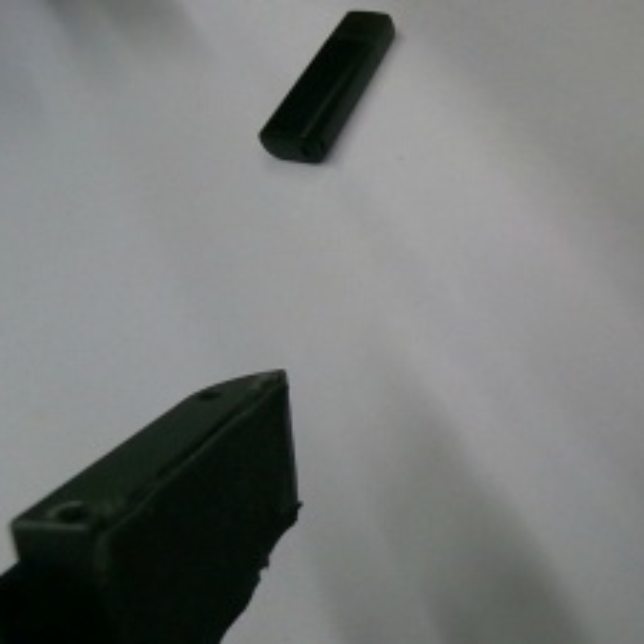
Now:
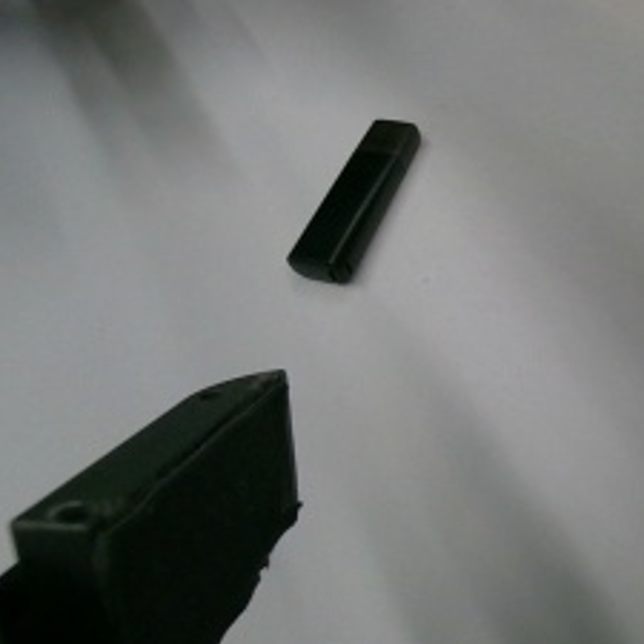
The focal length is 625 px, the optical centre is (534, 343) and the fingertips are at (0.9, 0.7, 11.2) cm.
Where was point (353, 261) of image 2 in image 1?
[327, 139]
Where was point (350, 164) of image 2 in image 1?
[325, 49]
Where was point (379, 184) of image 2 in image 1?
[353, 69]
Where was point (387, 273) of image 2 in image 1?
[362, 150]
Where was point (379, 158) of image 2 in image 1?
[353, 45]
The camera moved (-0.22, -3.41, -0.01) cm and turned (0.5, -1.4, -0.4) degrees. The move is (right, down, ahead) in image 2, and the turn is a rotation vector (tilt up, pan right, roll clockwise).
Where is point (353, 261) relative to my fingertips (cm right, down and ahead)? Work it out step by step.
Match in image 1: (327, 139)
Lens distortion: small
Corrected for the turn = (327, 139) rotated by (-0.5, 1.4, 0.4) degrees = (346, 145)
Disparity in y = 145 - 261 = -116 px
Pixels from centre = 145 - 343 = -198 px
Depth = (focal length * move down - pixels from centre * move ahead) / disparity = (625 * (-3.41) - (-198) * (-0.01)) / (-116) = (-2131.25 - 1.98) / (-116) = -2133.23 / (-116) = 18.4 cm
Right of the camera = (x - centre x) * depth / focal length = (353 - 534) * 18.4 / 625 = -5.3 cm
Down from the camera = (y - centre y) * depth / focal length = (261 - 343) * 18.4 / 625 = -2.4 cm
From the fingertips = (right, down, depth) - fingertips = (-5.3, -2.4, 18.4) - (0.9, 0.7, 11.2) = (-6.2, -3.1, 7.2) cm
Would the fingertips close on that exact spot? no
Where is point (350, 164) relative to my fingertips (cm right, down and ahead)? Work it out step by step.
Match in image 1: (325, 49)
Lens distortion: small
Corrected for the turn = (325, 49) rotated by (-0.5, 1.4, 0.4) degrees = (345, 57)
Disparity in y = 57 - 164 = -107 px
Pixels from centre = 57 - 343 = -286 px
Depth = (focal length * move down - pixels from centre * move ahead) / disparity = (625 * (-3.41) - (-286) * (-0.01)) / (-107) = (-2131.25 - 2.86) / (-107) = -2134.11 / (-107) = 19.9 cm
Right of the camera = (x - centre x) * depth / focal length = (350 - 534) * 19.9 / 625 = -5.9 cm
Down from the camera = (y - centre y) * depth / focal length = (164 - 343) * 19.9 / 625 = -5.7 cm
From the fingertips = (right, down, depth) - fingertips = (-5.9, -5.7, 19.9) - (0.9, 0.7, 11.2) = (-6.8, -6.4, 8.7) cm
Would the fingertips close on that exact spot? no
